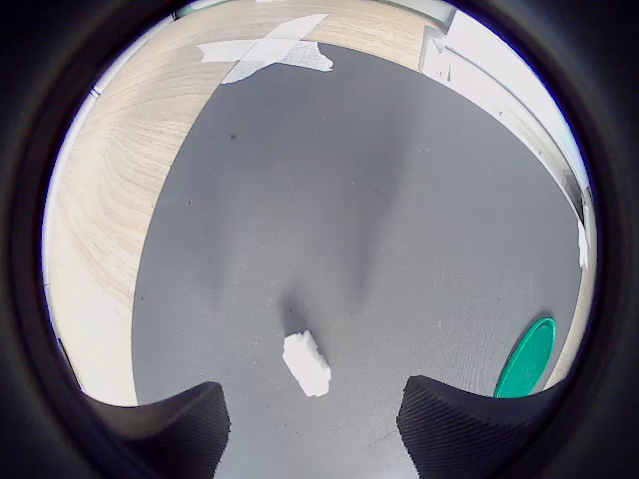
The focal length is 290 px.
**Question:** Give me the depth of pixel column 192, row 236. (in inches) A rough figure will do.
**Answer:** 5 inches, roughly.

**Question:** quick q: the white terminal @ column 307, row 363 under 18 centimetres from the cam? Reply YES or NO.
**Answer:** YES

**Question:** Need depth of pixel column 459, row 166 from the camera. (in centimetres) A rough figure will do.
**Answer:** Roughly 13 centimetres from the viewpoint.

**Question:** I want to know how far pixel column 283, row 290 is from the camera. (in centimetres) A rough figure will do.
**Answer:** Depth: 13 centimetres.

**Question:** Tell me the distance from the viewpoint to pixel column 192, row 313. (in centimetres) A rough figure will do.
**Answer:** It's 13 centimetres away.

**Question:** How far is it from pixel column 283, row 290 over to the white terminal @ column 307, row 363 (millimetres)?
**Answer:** I get 37 millimetres.

